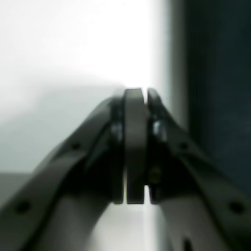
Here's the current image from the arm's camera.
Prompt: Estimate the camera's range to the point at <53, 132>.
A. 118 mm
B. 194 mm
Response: A

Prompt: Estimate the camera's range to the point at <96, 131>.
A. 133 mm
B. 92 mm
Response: B

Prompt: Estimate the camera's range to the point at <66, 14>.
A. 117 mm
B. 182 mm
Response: A

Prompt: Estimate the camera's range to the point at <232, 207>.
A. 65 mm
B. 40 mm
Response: A

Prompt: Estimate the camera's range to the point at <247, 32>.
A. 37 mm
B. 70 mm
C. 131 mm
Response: C

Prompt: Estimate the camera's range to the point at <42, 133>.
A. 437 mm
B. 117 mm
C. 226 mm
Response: B

